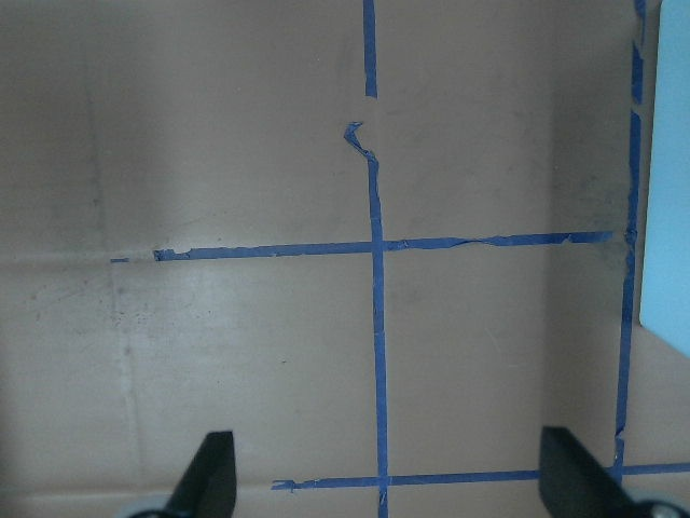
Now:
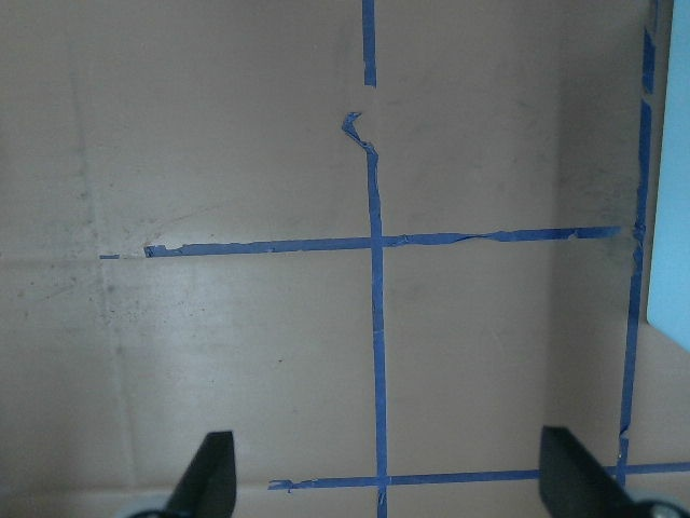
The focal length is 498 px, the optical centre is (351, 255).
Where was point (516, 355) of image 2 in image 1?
[514, 357]
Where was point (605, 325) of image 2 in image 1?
[599, 327]
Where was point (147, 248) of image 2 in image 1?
[156, 252]
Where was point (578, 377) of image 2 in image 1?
[574, 378]
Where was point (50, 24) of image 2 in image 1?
[66, 38]
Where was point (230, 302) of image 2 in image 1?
[235, 305]
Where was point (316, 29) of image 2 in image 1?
[320, 43]
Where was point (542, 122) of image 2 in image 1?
[536, 131]
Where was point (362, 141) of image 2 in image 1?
[364, 150]
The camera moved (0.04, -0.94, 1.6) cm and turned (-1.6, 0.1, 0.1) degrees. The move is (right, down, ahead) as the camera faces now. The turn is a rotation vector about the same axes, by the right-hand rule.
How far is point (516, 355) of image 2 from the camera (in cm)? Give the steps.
Match in image 1: (514, 357)
Lens distortion: small
Corrected for the turn = (514, 357) rotated by (1.6, -0.1, -0.1) degrees = (512, 342)
Shift in y = 342 - 355 = -13 px
Pixels from centre = 342 - 255 = 87 px
Depth = (focal length × move down - pixels from centre × move ahead) / shift = (498 × (-0.94) - 87 × 1.6) / (-13) = (-468.12 - 139.2) / (-13) = -607.32 / (-13) = 46.7 cm
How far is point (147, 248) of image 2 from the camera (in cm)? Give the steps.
Match in image 1: (156, 252)
Lens distortion: small
Corrected for the turn = (156, 252) rotated by (1.6, -0.1, -0.1) degrees = (155, 238)
Shift in y = 238 - 248 = -10 px
Pixels from centre = 238 - 255 = -17 px
Depth = (focal length × move down - pixels from centre × move ahead) / shift = (498 × (-0.94) - (-17) × 1.6) / (-10) = (-468.12 - (-27.2)) / (-10) = -440.92 / (-10) = 44.1 cm
